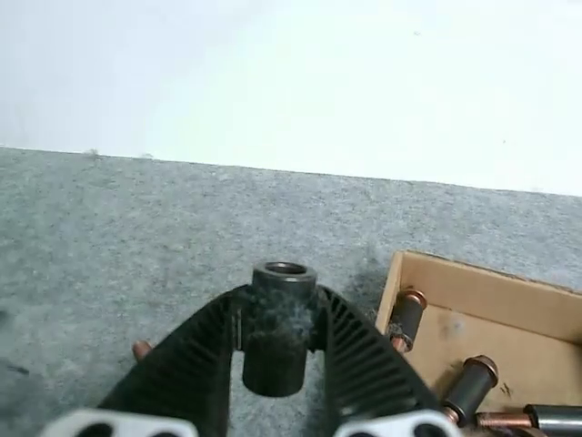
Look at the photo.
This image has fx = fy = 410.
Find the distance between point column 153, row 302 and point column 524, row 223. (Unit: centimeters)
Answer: 34.2 cm
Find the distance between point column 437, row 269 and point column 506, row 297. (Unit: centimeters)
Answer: 4.6 cm
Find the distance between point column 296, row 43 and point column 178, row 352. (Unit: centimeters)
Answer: 36.9 cm
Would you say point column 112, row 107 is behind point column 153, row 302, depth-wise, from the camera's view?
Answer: yes
